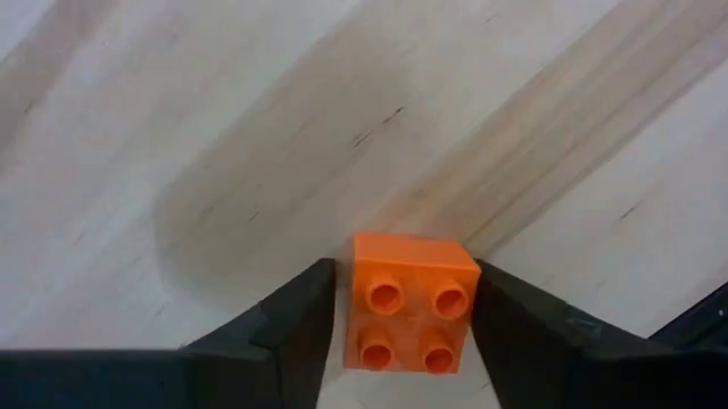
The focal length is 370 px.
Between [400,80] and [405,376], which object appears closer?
[400,80]

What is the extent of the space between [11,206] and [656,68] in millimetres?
170

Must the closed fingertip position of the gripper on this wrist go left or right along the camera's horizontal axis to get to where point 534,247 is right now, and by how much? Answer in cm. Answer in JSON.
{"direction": "right", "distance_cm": 3.9}

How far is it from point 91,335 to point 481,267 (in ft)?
0.366

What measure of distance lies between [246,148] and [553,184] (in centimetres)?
8.3

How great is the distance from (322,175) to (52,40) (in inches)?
2.69

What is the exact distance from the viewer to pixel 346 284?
105 mm

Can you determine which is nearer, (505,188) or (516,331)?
(516,331)

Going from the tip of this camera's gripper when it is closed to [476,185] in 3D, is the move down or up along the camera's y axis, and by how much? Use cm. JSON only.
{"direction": "up", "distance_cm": 2.5}

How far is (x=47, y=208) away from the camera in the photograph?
93mm

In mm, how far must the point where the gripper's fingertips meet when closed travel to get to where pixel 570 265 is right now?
51

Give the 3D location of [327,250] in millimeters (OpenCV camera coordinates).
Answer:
(-11, 12, 102)

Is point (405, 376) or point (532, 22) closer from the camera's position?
point (532, 22)

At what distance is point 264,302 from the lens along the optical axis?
0.076 metres

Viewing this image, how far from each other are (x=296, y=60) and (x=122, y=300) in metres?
0.081

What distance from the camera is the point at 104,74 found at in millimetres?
86

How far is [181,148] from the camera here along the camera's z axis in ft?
0.302

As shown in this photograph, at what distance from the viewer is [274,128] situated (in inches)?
3.63

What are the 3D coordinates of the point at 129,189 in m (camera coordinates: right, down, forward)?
(-0.061, -0.005, 0.094)

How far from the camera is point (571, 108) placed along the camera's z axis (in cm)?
9.7

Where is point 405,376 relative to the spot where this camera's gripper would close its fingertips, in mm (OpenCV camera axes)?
(2, 34, 6)

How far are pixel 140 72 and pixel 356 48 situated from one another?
5.2 cm

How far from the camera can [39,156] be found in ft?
0.295

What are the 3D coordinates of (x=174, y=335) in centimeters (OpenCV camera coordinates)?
(-5.6, 3.7, 10.6)

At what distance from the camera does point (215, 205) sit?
0.097 metres
